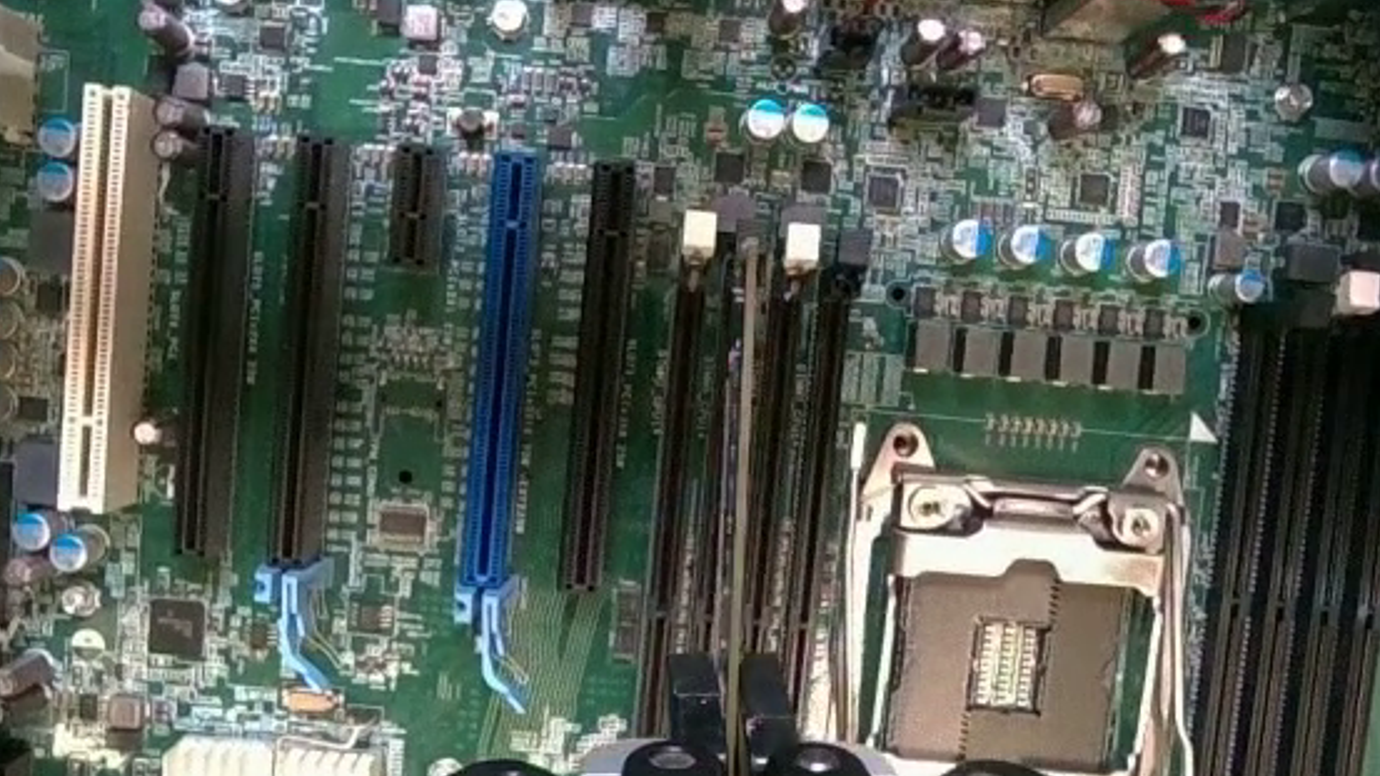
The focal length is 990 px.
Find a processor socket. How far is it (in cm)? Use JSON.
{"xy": [1021, 630], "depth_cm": 21.5}
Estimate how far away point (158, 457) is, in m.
0.21
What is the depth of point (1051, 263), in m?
0.21
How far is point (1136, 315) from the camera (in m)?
0.21
